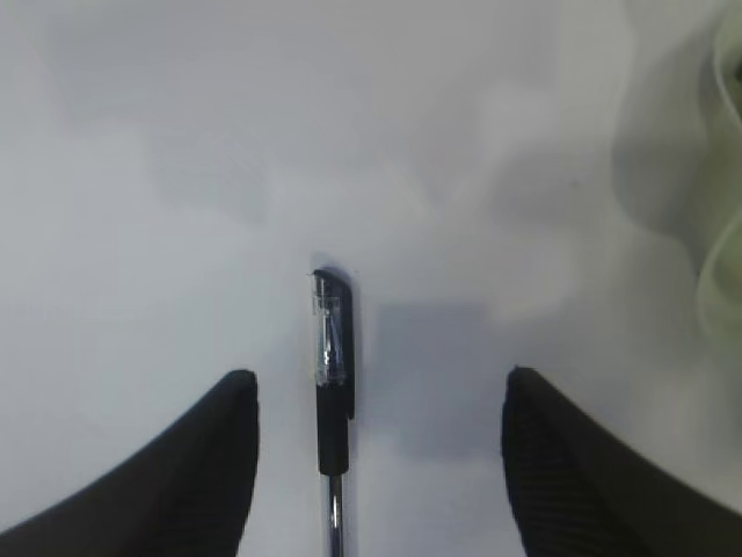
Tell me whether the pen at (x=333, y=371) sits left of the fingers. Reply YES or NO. YES.
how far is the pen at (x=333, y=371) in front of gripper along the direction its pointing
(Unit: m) 0.064
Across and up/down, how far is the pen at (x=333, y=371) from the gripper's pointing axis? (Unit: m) left: 0.015, then down: 0.031
